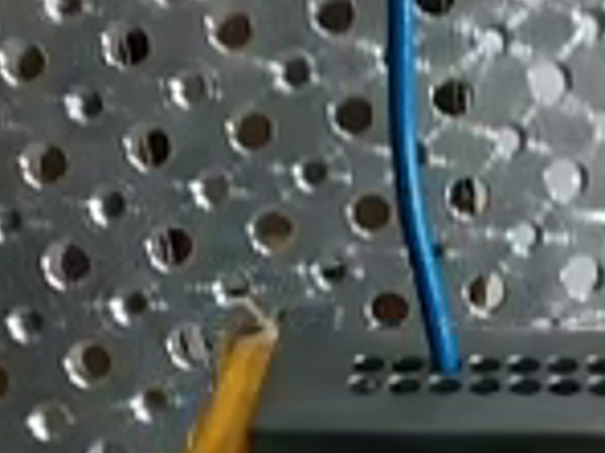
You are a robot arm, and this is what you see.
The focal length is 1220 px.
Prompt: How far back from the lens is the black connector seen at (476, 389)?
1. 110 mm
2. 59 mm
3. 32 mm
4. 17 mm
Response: 1.

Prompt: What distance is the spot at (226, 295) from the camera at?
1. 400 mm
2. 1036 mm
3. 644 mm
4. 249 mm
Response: 4.

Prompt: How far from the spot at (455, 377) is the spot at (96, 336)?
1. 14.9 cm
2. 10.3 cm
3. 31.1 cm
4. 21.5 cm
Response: 1.

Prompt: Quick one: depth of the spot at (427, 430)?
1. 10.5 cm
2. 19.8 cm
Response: 1.

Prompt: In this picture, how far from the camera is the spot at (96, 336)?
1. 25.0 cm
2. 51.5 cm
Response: 1.

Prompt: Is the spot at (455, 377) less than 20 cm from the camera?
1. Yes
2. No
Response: 1.

